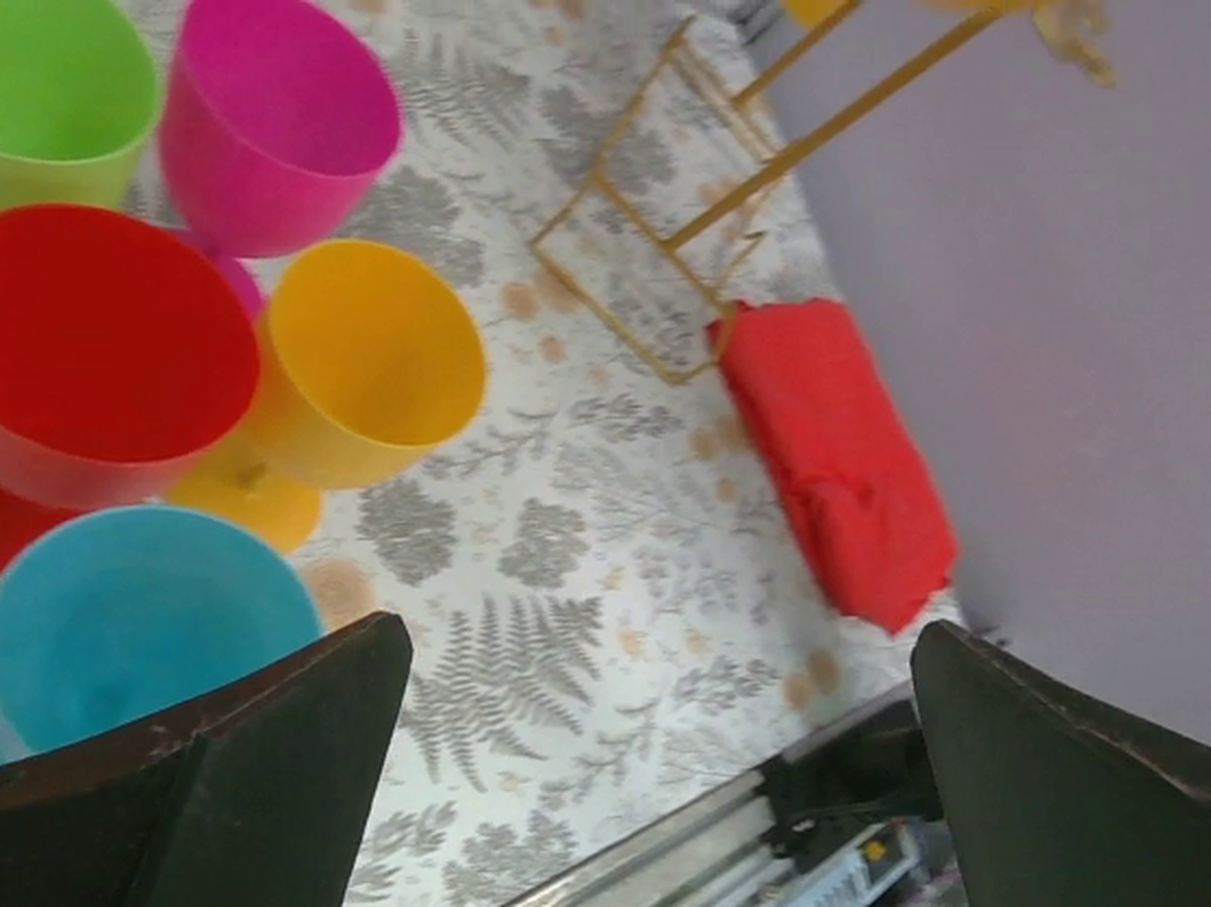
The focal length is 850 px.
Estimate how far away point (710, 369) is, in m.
0.697
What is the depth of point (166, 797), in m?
0.080
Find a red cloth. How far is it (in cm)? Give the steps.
Pixel: (851, 478)
Opposite edges: (773, 305), (913, 619)
Apparent size = √((913 − 773)² + (619 − 305)²) = 344 px
True size ≈ 30.5 cm
Depth = focal length × true size ÷ apparent size = 850 × 30.5 ÷ 344 = 75.4 cm
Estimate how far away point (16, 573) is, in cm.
21.6
